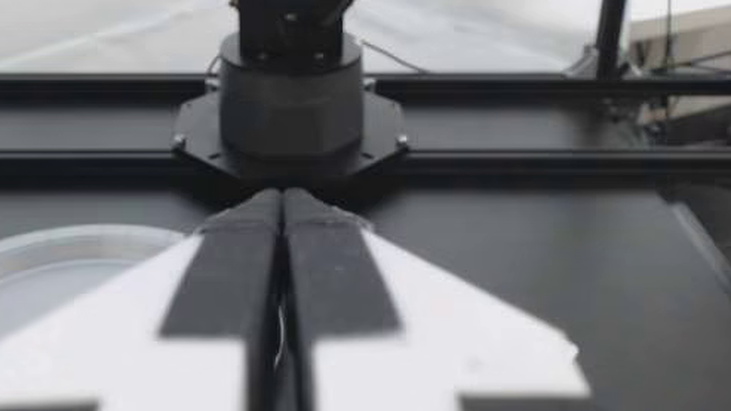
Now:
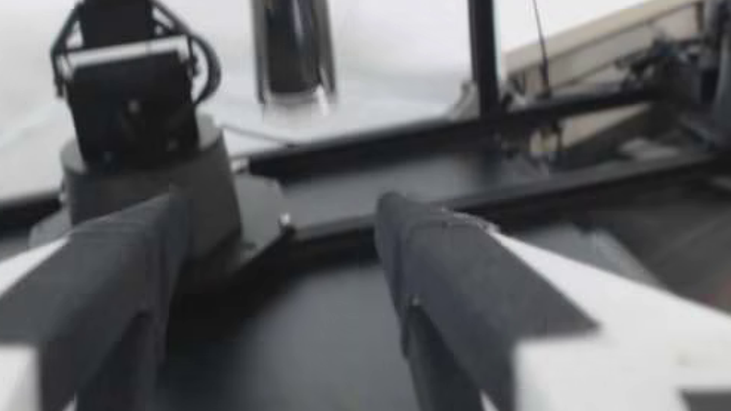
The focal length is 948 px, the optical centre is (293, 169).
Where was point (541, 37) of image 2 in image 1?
[669, 15]
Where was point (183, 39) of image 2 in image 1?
out of view
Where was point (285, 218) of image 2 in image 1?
[402, 138]
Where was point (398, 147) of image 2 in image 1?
[513, 93]
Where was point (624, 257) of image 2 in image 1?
[698, 231]
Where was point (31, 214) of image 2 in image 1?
[179, 91]
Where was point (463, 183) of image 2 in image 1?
[565, 137]
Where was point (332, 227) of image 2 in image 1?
[442, 154]
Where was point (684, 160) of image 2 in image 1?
out of view
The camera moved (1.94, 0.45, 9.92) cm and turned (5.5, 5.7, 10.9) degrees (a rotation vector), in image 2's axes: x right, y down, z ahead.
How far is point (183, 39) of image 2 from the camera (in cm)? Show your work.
Same point in image 1: out of view, so can't triangulate
Depth by eye ≈ 63.1 cm
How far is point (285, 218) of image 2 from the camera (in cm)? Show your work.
Same point in image 1: (402, 138)
Lens distortion: small
Corrected for the turn = (402, 138) rotated by (-5.5, -5.7, -10.9) degrees = (309, 217)
Parallax in x = 309 - 285 = 24 px
Pixels from centre = 309 - 293 = 16 px
Depth = (focal length · move right - pixels from centre · move ahead) / parallax = (948 · 1.94 - 16 · 9.92) / 24 = (1839.12 - 158.72) / 24 = 1680.4 / 24 = 70.0 cm
